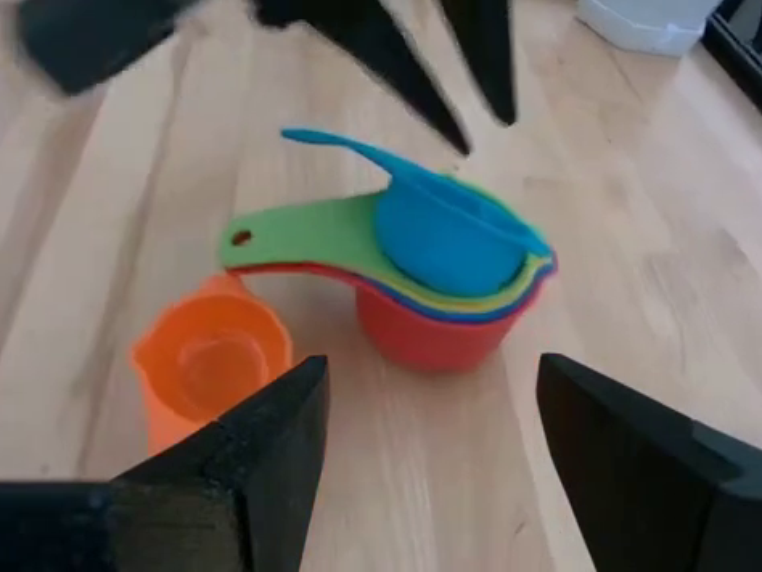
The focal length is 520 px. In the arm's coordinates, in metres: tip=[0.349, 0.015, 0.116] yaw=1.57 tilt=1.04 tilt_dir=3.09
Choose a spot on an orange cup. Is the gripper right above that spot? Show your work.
Orange cup: at (206, 362)
Where the gripper would land: (378, 529)
Offset right in the picture ≈ -0.078 m
Offset up in the picture ≈ 0.063 m
Picture right, in the arm's axes = (cos(yaw), sin(yaw)) = (cos(1.57), sin(1.57)) = (0.001, 1.000)
Picture up, in the arm's axes = (-sin(yaw), cos(yaw)) = (-1.000, 0.001)
Move = offset right × picture right + offset up × picture up = -0.078 × (0.001, 1.000) + 0.063 × (-1.000, 0.001) = (-0.063, -0.078) m
Target = tip + move = (0.349, 0.015) + (-0.063, -0.078) = (0.286, -0.063) m
Length of the move = √((-0.063)² + (-0.078)²) = 0.100 m
Lined up (within 0.02 m)? 0.100 ≥ 0.02, so no
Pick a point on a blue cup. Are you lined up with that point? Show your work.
Blue cup: at (452, 235)
Where the gripper would land: (378, 529)
Offset right in the picture ≈ 0.021 m
Offset up in the picture ≈ 0.089 m
Picture right, in the arm's axes = (cos(yaw), sin(yaw)) = (cos(1.57), sin(1.57)) = (0.001, 1.000)
Picture up, in the arm's axes = (-sin(yaw), cos(yaw)) = (-1.000, 0.001)
Move = offset right × picture right + offset up × picture up = 0.021 × (0.001, 1.000) + 0.089 × (-1.000, 0.001) = (-0.089, 0.021) m
Target = tip + move = (0.349, 0.015) + (-0.089, 0.021) = (0.260, 0.036) m
Length of the move = √((-0.089)² + 0.021²) = 0.091 m
Lined up (within 0.02 m)? 0.091 ≥ 0.02, so no
